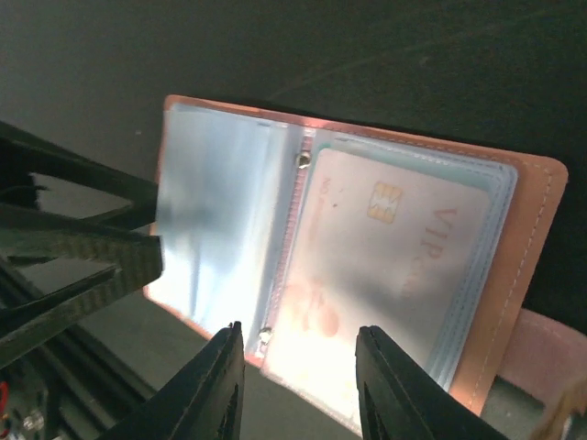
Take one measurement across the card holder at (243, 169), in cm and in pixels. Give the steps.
Real size ~ 10.2 cm
Edge pixels: (320, 406), (368, 127)
Size in the image = sqrt((368 - 320)**2 + (406 - 127)**2) = 283 px
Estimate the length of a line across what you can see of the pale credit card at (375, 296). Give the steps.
Real size ~ 5.5 cm
Edge pixels: (288, 272), (445, 315)
Size in the image = sqrt((445 - 288)**2 + (315 - 272)**2) = 163 px
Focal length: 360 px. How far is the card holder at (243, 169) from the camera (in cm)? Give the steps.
Depth = focal length * real size / size in the image = 360 * 10.2 / 283 = 13.0 cm
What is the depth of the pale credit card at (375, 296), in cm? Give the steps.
Depth = focal length * real size / size in the image = 360 * 5.5 / 163 = 12.1 cm
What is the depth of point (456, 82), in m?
0.106
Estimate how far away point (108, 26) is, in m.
0.201
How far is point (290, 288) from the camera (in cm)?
13.5
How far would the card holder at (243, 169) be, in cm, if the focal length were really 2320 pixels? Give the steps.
Depth = focal length * real size / size in the image = 2320 * 10.2 / 283 = 83.6 cm
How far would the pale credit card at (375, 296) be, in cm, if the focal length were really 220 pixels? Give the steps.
Depth = focal length * real size / size in the image = 220 * 5.5 / 163 = 7.4 cm
